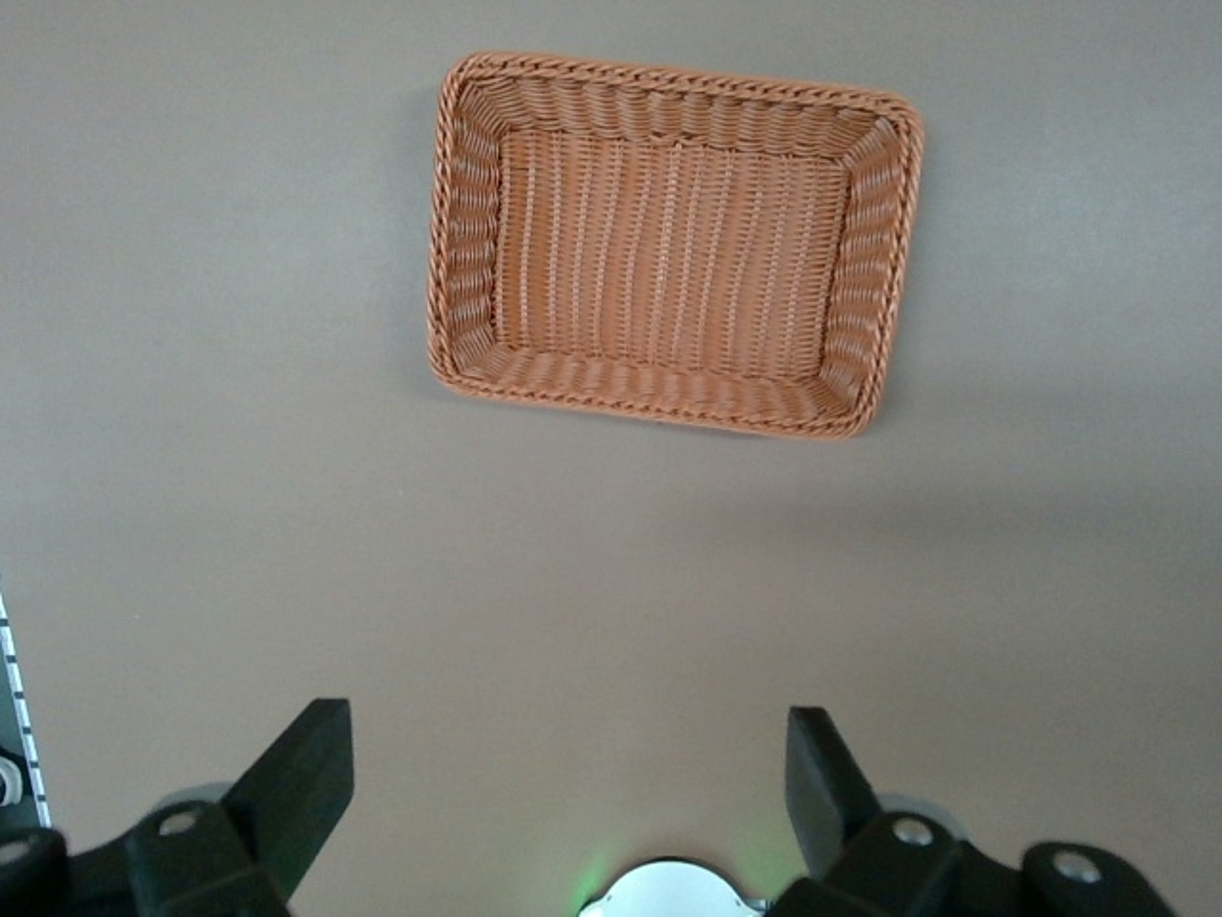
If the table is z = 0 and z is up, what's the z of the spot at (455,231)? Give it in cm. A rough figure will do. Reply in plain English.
Relative to the table, the height of the spot at (455,231) is 5 cm.
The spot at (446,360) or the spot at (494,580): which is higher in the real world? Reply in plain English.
Of the spot at (446,360) and the spot at (494,580), the spot at (446,360) is higher.
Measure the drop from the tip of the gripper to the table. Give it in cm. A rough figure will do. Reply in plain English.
The fingertips are 48 cm off the table.
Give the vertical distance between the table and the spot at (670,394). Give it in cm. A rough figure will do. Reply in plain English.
Relative to the table, the height of the spot at (670,394) is 4 cm.
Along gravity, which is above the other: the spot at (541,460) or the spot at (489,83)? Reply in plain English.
The one that's higher is the spot at (489,83).
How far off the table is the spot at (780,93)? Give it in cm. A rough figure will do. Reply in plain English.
The spot at (780,93) is 6 cm above the table.
